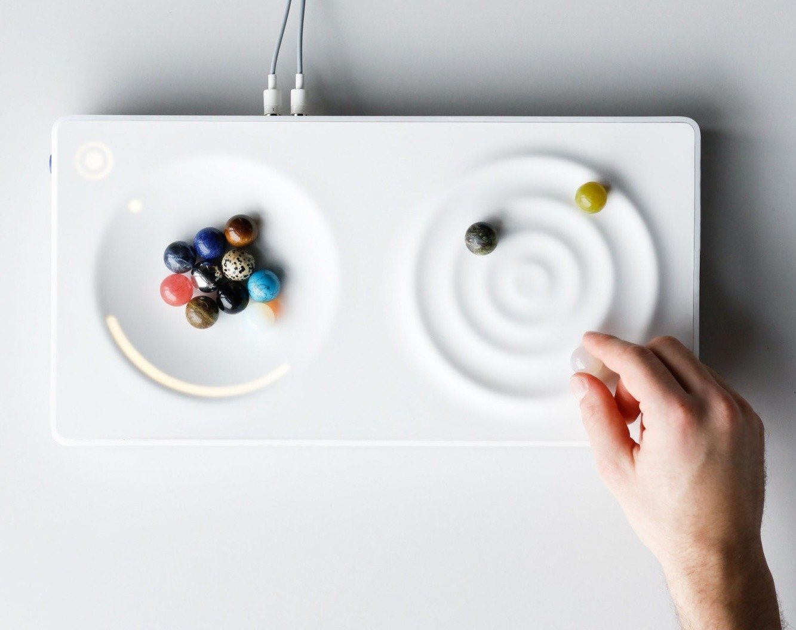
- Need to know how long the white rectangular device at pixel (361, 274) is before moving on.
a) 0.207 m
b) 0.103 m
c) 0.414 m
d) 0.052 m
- c
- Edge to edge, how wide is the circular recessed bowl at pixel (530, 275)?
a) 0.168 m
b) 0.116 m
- a
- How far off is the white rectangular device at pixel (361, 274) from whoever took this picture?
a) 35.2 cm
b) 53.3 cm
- b
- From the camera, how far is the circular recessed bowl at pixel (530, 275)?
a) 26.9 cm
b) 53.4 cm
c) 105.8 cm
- b
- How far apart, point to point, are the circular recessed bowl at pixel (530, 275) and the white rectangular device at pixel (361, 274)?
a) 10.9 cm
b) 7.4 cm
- a
